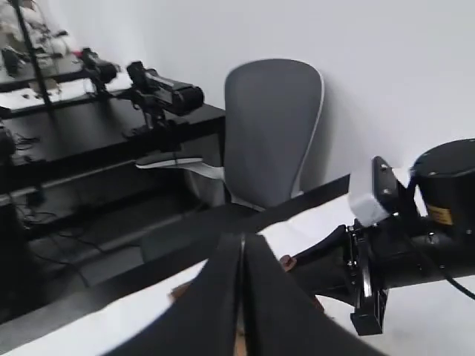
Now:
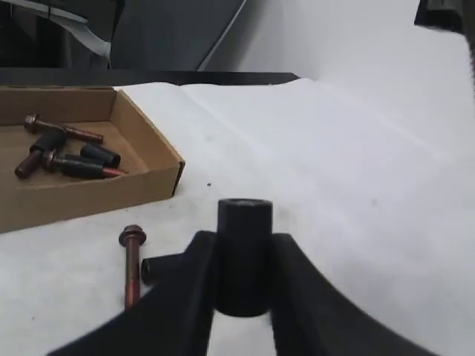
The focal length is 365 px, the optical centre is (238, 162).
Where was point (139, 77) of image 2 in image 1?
[255, 223]
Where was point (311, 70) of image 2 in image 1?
[394, 158]
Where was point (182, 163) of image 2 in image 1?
hidden
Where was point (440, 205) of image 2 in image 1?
out of view
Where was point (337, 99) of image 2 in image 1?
hidden
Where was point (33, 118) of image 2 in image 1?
hidden
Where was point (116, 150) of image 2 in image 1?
hidden
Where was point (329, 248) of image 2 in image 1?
out of view
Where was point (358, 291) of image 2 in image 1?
out of view
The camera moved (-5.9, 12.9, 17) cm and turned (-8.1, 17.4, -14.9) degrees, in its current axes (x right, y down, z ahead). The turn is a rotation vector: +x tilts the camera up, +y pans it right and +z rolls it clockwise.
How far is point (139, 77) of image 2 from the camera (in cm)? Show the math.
In image 1: (255, 223)
Lens distortion: small
Without the rotation = (255, 223) rotated by (8.1, -17.4, 14.9) degrees = (133, 160)
Parallax in y = 160 - 77 = 83 px
Pixels from centre = 160 - 162 = -2 px
Depth = (focal length · move down - pixels from centre · move ahead) / parallax = (365 · 12.9 - (-2) · 17) / 83 = (4708.5 - (-34)) / 83 = 4742.5 / 83 = 57.1 cm
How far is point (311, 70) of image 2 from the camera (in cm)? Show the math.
In image 1: (394, 158)
Lens distortion: small
Without the rotation = (394, 158) rotated by (8.1, -17.4, 14.9) degrees = (279, 132)
Parallax in y = 132 - 70 = 62 px
Pixels from centre = 132 - 162 = -30 px
Depth = (focal length · move down - pixels from centre · move ahead) / parallax = (365 · 12.9 - (-30) · 17) / 62 = (4708.5 - (-510)) / 62 = 5218.5 / 62 = 84.2 cm
